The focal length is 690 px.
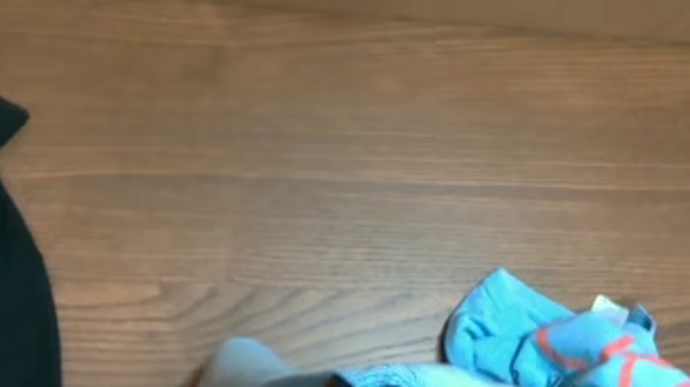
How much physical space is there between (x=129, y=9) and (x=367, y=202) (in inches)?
10.44

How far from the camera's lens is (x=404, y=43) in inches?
24.16

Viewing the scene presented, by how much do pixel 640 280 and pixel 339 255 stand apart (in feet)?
0.820

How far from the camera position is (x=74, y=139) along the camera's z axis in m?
0.540

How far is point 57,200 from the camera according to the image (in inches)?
20.47

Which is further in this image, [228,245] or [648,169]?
[648,169]

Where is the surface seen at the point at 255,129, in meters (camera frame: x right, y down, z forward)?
(-0.072, -0.053, 0.563)

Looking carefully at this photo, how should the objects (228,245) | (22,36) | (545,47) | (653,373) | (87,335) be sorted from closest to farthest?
(653,373)
(87,335)
(228,245)
(22,36)
(545,47)

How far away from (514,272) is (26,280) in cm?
36.3

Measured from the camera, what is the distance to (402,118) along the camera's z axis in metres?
0.584

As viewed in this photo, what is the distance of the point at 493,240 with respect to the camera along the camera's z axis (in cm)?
55.3

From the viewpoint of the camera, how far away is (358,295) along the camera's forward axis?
20.56 inches

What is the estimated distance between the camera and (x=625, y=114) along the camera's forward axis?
2.020ft

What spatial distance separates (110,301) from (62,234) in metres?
0.064

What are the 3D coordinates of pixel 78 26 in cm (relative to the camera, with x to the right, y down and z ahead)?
(-22.3, -14.1, 57.8)

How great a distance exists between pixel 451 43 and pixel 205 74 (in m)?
0.223

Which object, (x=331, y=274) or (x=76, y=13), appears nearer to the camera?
(x=331, y=274)

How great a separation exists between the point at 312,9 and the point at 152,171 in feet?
0.670

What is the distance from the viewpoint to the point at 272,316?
50.8cm

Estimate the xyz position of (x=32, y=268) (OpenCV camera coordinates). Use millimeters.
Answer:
(-220, 52, 493)

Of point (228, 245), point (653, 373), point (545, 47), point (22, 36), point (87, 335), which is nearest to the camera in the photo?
point (653, 373)

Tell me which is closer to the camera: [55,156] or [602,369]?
[602,369]

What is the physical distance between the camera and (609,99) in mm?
619
